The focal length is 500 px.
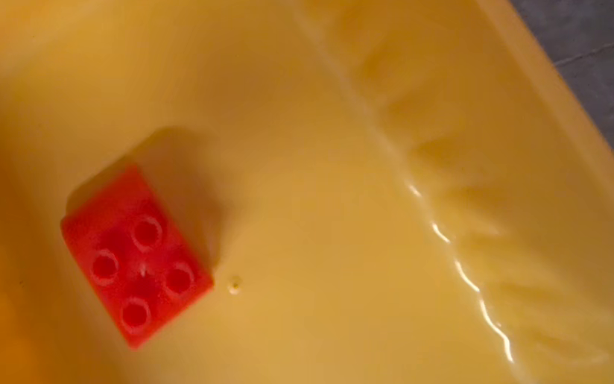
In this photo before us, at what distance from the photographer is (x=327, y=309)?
18.1 centimetres

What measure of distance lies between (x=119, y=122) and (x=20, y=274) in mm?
61

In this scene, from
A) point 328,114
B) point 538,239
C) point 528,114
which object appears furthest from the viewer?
point 328,114

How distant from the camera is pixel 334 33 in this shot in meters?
0.178

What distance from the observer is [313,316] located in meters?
0.180

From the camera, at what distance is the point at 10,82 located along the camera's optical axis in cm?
15.6

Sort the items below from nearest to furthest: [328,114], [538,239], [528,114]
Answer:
[528,114] < [538,239] < [328,114]

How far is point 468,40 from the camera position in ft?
0.448

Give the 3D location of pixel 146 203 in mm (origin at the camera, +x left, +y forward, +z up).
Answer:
(48, 148, -3)

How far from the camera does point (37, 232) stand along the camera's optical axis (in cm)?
15.9

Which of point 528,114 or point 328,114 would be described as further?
point 328,114

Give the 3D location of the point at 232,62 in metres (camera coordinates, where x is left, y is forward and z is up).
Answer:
(0.026, 0.176, 0.043)

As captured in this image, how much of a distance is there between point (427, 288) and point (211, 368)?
75mm

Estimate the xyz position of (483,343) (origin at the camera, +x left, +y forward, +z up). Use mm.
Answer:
(-52, 191, -44)

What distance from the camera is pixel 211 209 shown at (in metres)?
0.173

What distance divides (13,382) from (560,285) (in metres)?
0.155

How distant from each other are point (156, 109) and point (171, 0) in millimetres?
37

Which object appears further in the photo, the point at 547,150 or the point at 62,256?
the point at 62,256

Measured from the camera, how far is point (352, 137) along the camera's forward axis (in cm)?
18.3

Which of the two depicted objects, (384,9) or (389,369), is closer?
(384,9)

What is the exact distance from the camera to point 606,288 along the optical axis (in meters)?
0.151

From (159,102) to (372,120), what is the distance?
72mm

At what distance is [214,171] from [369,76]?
5.8cm
